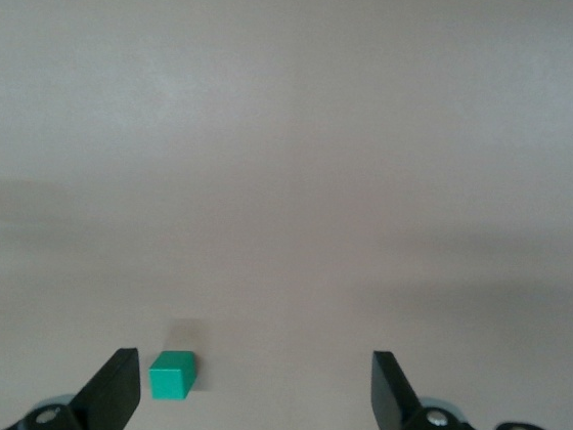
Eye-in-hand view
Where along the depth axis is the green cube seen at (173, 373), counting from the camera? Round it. The green cube seen at (173, 373) sits about 56 cm away.
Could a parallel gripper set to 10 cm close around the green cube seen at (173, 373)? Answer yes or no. yes
